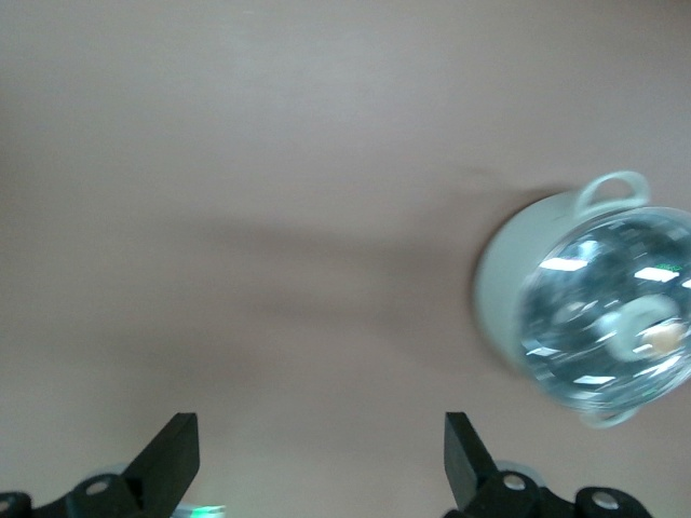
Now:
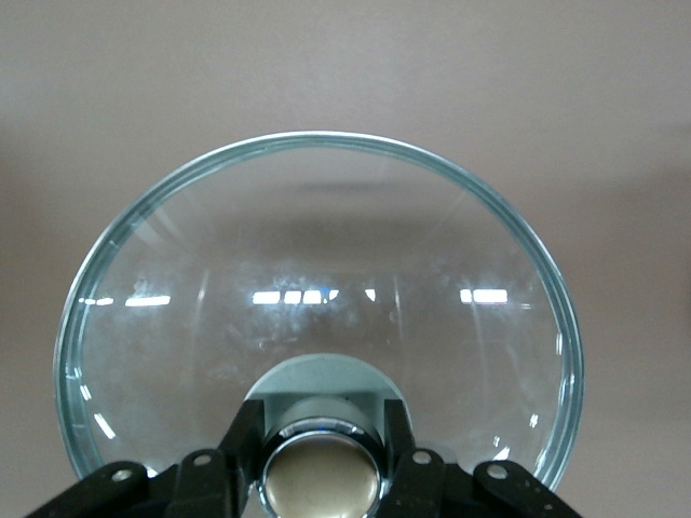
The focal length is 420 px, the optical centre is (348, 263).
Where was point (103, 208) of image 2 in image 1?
[45, 146]
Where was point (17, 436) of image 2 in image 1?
out of view
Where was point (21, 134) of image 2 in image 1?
out of view
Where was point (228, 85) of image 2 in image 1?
[160, 75]
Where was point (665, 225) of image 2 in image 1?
[452, 228]
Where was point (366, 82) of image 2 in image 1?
[261, 94]
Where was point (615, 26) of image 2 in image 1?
[428, 92]
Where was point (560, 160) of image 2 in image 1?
[388, 172]
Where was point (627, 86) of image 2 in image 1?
[433, 132]
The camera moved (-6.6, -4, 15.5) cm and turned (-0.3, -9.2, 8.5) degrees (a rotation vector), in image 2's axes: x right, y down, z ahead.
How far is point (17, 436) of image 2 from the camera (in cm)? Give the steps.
In image 1: out of view, so can't triangulate
Depth by eye ≈ 44.1 cm
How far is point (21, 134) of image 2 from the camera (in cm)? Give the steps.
In image 1: out of view, so can't triangulate
Depth by eye ≈ 35.3 cm
